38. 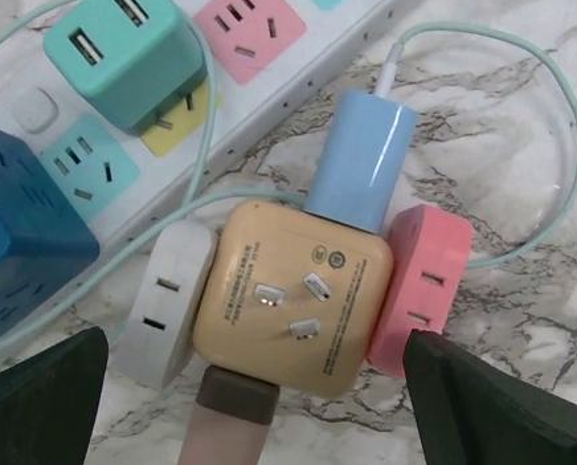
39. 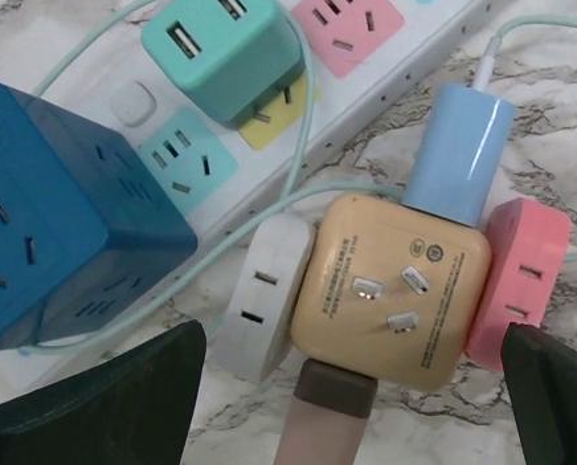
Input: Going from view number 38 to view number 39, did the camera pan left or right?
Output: Left.
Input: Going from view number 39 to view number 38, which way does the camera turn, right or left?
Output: Right.
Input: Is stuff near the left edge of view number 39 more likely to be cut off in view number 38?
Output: Yes.
